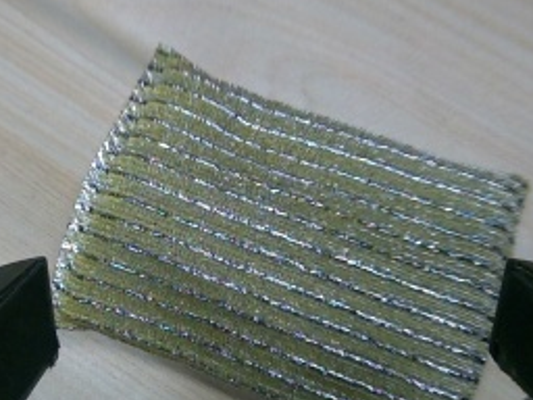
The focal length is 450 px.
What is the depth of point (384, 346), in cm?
13.8
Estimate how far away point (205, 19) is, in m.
0.158
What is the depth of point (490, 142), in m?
0.150
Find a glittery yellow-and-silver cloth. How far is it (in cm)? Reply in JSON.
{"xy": [286, 248], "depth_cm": 14.5}
